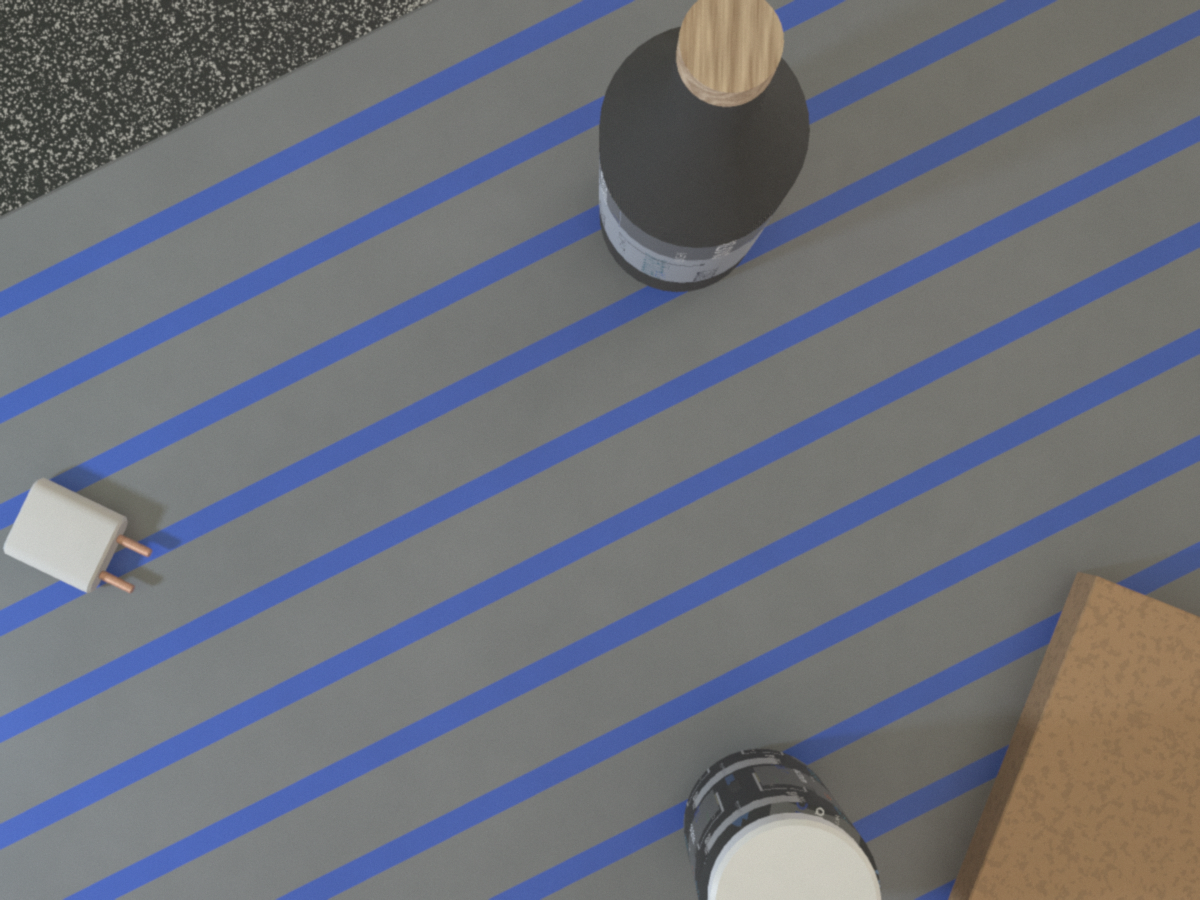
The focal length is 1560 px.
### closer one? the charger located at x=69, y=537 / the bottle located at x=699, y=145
The bottle

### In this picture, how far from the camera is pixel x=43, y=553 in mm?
731 mm

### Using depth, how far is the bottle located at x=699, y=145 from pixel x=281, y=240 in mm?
299 mm

